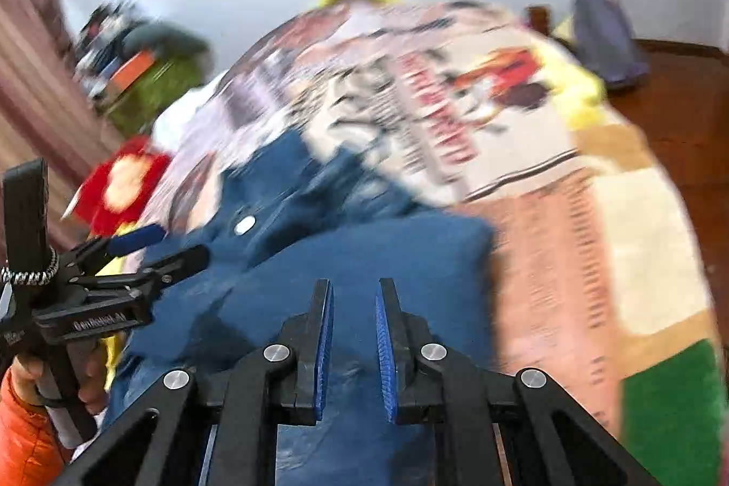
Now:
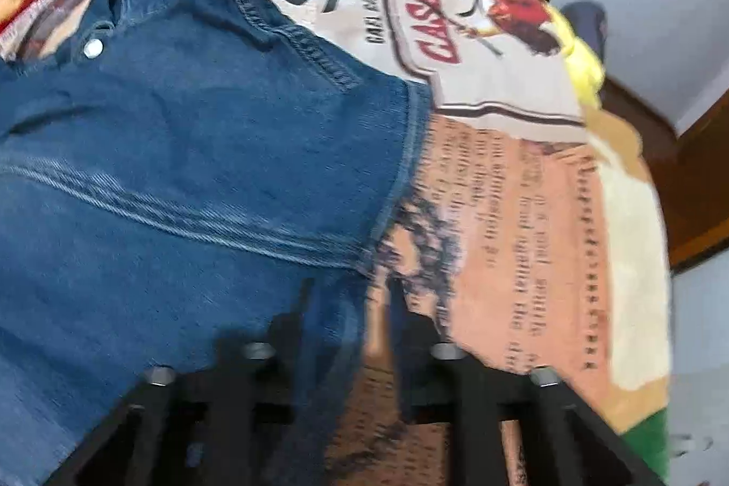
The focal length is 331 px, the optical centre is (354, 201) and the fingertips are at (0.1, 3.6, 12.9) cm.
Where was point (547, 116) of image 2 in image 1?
[544, 164]
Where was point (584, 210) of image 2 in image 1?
[576, 223]
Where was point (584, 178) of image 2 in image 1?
[576, 199]
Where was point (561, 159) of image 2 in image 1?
[558, 192]
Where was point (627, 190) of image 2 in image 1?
[625, 185]
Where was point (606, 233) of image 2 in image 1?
[602, 230]
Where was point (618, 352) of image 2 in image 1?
[625, 310]
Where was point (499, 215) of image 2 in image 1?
[513, 252]
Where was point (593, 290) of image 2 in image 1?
[592, 275]
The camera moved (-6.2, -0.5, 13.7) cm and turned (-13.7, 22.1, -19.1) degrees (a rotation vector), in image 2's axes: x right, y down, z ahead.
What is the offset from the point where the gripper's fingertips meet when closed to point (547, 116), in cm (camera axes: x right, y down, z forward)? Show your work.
Same point in image 1: (544, 164)
Lens distortion: large, but it mostly cancels out here
With the camera's turn undone = (544, 164) rotated by (13.7, -22.1, 19.1) degrees = (418, 131)
Parallax in x = 418 - 547 = -129 px
Pixels from centre = 418 - 354 = 64 px
Depth = (focal length * move right - pixels from centre * move ahead) / parallax = (331 * (-6.2) - 64 * 13.7) / (-129) = (-2052.2 - 876.8) / (-129) = -2929 / (-129) = 22.7 cm
Right of the camera ~ 15.5 cm
Down from the camera ~ -6.8 cm
Offset = (right, down, depth) - fingertips = (15.5, -6.8, 22.7) - (0.1, 3.6, 12.9) = (15.4, -10.4, 9.8) cm
Between the fingers? no
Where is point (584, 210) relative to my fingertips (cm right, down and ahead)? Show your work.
Same point in image 1: (576, 223)
Lens distortion: large, but it mostly cancels out here
With the camera's turn undone = (576, 223) rotated by (13.7, -22.1, 19.1) degrees = (420, 188)
Parallax in x = 420 - 584 = -164 px
Pixels from centre = 420 - 354 = 66 px
Depth = (focal length * move right - pixels from centre * move ahead) / parallax = (331 * (-6.2) - 66 * 13.7) / (-164) = (-2052.2 - 904.2) / (-164) = -2956.4 / (-164) = 18.0 cm
Right of the camera ~ 15.2 cm
Down from the camera ~ 0.6 cm
Offset = (right, down, depth) - fingertips = (15.2, 0.6, 18.0) - (0.1, 3.6, 12.9) = (15.1, -3.0, 5.1) cm
Between the fingers? no
